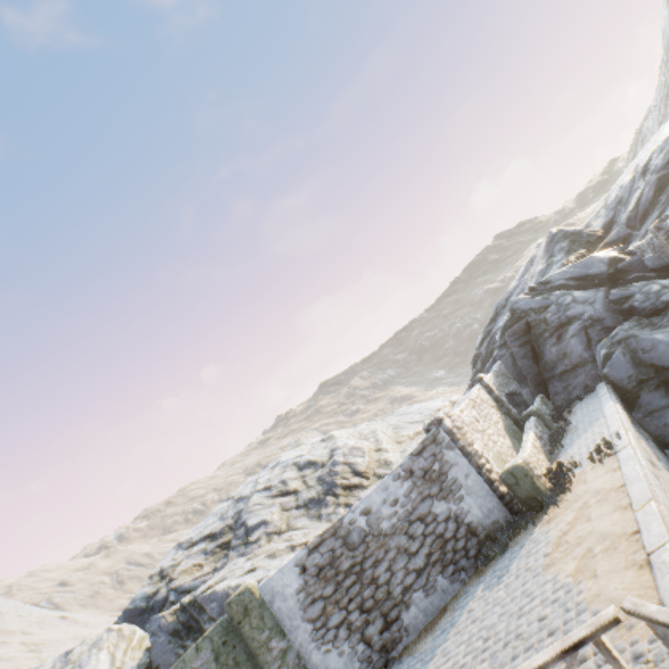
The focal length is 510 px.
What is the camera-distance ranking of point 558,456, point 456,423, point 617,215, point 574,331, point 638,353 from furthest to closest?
point 617,215
point 574,331
point 638,353
point 558,456
point 456,423

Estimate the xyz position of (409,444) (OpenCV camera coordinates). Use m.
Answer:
(3.42, 4.72, 23.03)

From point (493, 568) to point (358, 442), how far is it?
12.2m

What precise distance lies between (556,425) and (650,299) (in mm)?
5798

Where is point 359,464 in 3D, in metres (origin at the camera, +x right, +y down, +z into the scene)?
(1.14, 5.01, 20.97)

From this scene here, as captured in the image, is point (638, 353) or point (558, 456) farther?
point (638, 353)

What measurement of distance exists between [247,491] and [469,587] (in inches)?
592

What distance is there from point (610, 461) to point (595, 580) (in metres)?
4.27

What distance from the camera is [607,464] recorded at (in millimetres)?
11293

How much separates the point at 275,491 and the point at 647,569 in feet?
56.0

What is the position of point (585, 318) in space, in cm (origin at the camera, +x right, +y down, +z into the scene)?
(971, -62, 1865)

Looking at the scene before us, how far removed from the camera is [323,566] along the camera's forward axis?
40.8 feet

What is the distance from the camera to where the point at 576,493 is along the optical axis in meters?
11.4

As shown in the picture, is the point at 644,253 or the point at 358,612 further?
the point at 644,253

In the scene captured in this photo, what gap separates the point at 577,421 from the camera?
54.8 feet

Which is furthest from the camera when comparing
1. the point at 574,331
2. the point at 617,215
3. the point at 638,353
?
the point at 617,215

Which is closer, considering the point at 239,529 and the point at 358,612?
the point at 358,612

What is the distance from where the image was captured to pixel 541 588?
9.03m

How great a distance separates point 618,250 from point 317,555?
17513 millimetres

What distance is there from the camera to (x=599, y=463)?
11.8 meters

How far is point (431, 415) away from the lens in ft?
85.8

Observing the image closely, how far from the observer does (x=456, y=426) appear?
533 inches

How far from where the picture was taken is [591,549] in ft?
28.5
